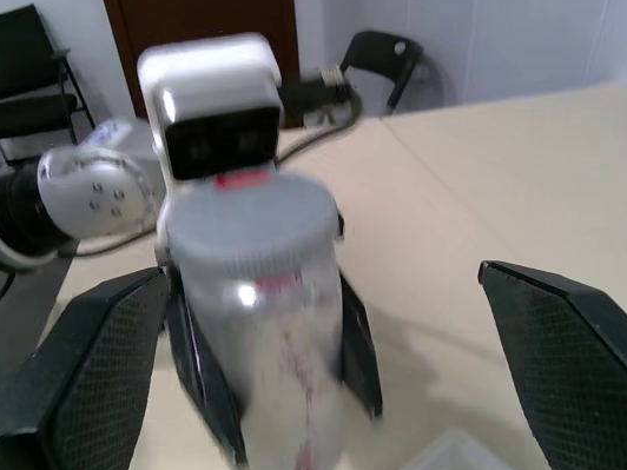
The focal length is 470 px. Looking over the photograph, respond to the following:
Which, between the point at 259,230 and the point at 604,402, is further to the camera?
the point at 259,230

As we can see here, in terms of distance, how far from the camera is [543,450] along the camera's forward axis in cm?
8.3

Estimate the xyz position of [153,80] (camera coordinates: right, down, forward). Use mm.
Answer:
(-54, -52, 153)

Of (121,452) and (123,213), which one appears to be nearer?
(121,452)

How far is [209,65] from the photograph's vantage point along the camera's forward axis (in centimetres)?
15.4

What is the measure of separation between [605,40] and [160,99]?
0.940 metres

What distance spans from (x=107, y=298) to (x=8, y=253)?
0.813 ft

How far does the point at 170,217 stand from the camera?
137 millimetres

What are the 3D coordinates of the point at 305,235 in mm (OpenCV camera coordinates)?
(-2, 0, 122)

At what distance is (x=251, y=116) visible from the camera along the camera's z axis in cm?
15.8

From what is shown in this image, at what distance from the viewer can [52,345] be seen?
63 mm

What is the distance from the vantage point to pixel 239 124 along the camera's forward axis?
0.159 meters

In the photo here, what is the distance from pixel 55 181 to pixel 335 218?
7.60 inches

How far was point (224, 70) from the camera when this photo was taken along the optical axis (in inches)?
6.07

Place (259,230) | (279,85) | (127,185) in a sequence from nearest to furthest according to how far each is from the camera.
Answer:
(259,230)
(279,85)
(127,185)

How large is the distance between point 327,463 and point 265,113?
0.121 metres

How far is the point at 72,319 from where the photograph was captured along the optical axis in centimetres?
6.9

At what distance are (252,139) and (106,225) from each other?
14.9 cm

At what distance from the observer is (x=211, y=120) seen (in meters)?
0.154

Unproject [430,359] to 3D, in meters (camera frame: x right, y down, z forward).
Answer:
(0.081, 0.087, 0.329)

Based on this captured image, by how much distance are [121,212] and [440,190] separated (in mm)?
367

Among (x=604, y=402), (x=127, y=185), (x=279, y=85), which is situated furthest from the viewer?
(x=127, y=185)

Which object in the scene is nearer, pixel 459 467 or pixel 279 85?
pixel 279 85
